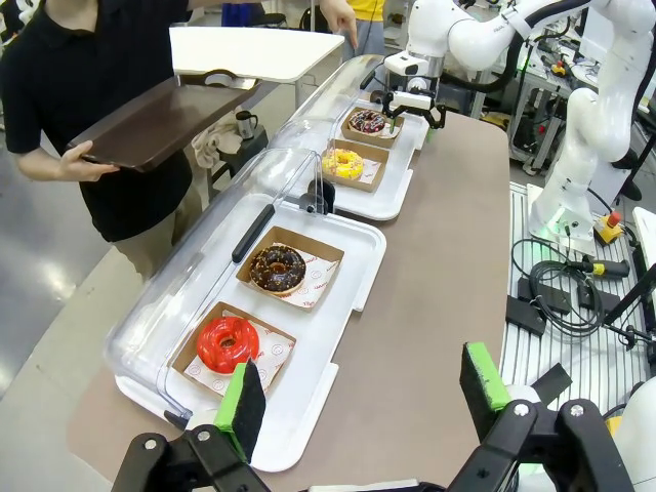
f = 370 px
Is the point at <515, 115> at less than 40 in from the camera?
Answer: Nope
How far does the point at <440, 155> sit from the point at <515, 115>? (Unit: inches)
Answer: ~72.7 in
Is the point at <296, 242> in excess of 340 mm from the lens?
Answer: Yep
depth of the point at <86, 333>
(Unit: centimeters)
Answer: Maybe 141.0 cm.
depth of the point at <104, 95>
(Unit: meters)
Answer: The camera is 0.548 m from the point at <104, 95>.
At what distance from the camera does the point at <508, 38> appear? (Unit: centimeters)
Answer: It's 55.3 cm away.
